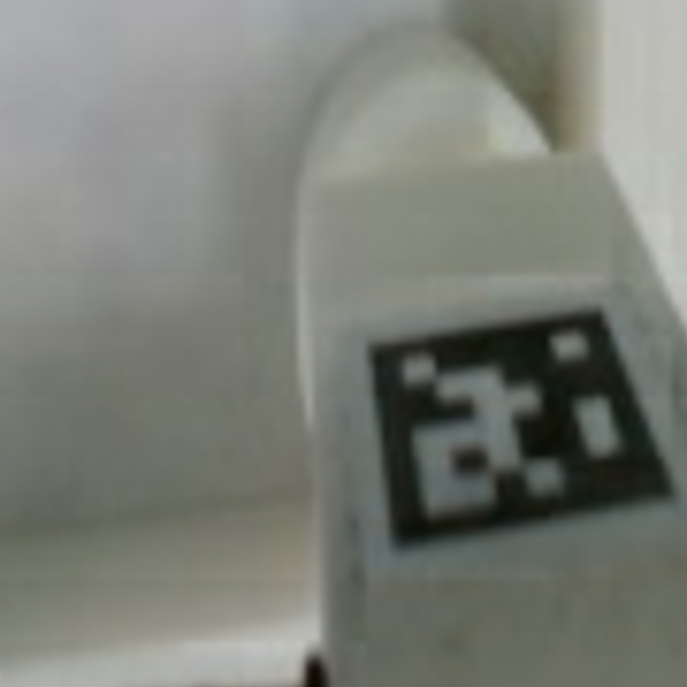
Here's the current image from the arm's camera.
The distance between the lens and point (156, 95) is 0.16 meters.
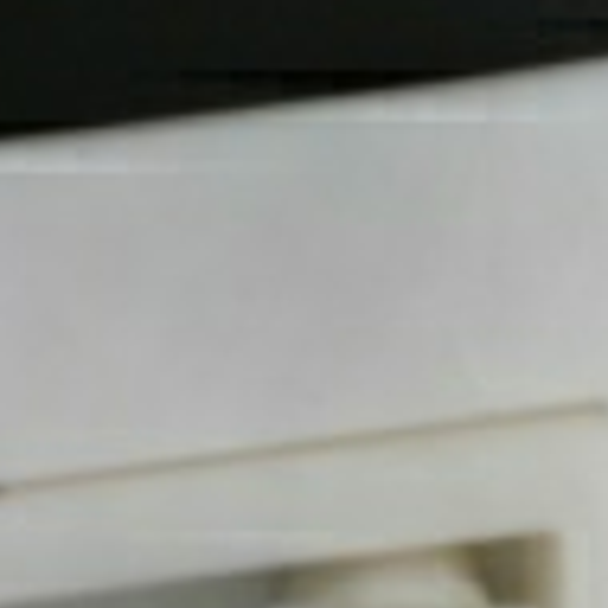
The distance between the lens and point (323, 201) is 0.11 meters.
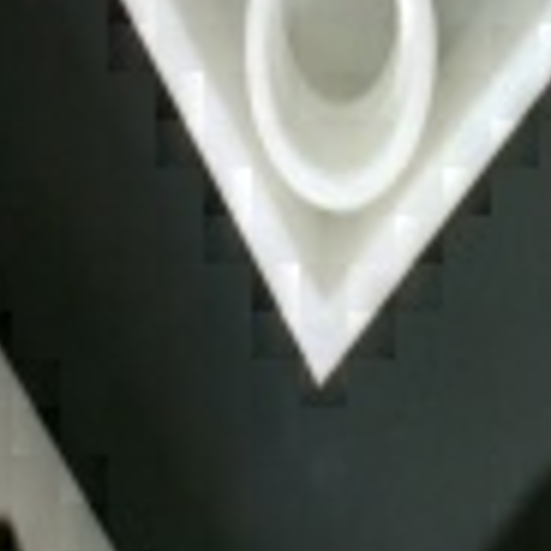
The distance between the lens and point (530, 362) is 0.20 meters.
